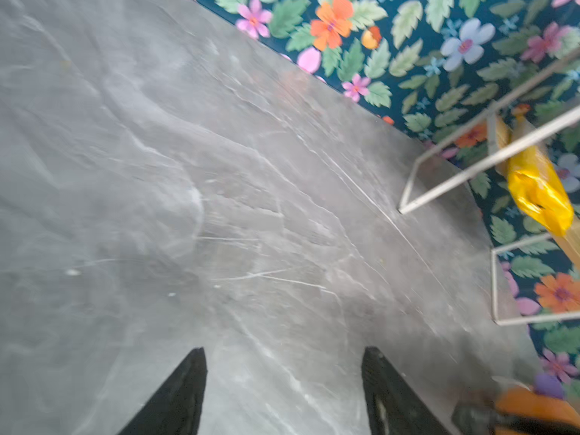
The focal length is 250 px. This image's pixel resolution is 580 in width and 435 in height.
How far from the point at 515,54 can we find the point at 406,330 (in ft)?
1.860

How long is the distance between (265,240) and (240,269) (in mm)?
44

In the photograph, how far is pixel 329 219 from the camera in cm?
35.6

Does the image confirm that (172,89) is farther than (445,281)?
No

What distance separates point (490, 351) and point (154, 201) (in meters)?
0.574

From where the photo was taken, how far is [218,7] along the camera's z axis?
426 mm

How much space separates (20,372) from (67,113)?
0.194 m

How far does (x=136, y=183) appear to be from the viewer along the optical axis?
0.768 feet

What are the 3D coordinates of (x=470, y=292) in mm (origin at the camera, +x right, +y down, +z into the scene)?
(347, 136, 491)

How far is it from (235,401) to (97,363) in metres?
0.105

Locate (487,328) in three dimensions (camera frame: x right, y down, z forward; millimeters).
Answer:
(367, 193, 473)

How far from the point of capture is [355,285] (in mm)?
333

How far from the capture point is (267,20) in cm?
44.5

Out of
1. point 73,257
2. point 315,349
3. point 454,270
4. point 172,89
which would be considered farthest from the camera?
point 454,270

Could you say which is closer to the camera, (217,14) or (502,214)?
(217,14)

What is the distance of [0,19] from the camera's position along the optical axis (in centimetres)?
22.6

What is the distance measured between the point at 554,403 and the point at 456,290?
0.576 ft

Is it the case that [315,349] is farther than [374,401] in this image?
Yes

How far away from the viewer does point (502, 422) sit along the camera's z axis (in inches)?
6.68

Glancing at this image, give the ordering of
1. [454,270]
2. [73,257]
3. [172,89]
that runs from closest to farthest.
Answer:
1. [73,257]
2. [172,89]
3. [454,270]

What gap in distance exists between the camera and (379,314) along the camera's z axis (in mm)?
336

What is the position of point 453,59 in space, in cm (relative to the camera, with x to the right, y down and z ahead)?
(33.5, -30.2, 52.2)

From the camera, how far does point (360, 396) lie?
0.272 meters
